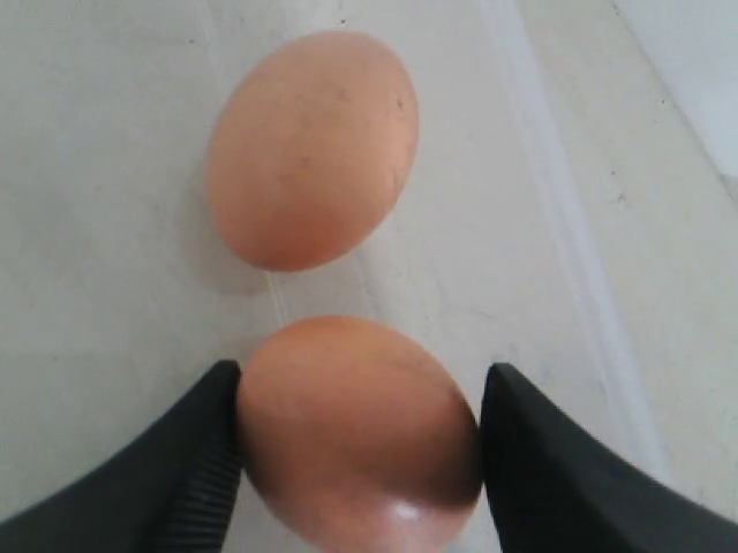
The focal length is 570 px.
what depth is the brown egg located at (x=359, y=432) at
Looks like 93 millimetres.
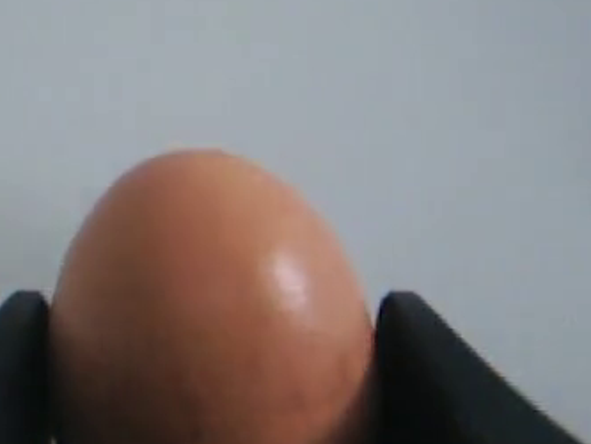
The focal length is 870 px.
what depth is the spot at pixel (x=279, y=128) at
Looks like 417 millimetres.
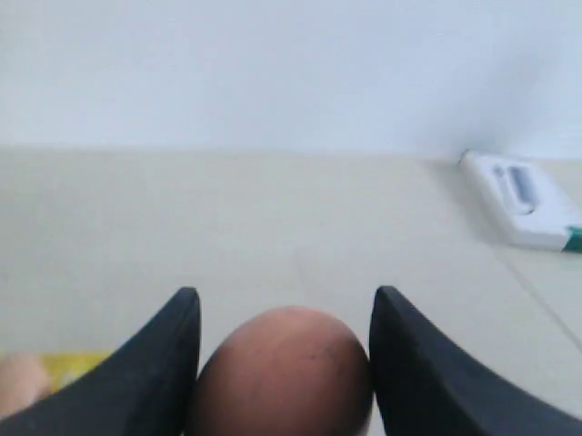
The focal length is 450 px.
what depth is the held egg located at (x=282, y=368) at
Looks like 95 millimetres.
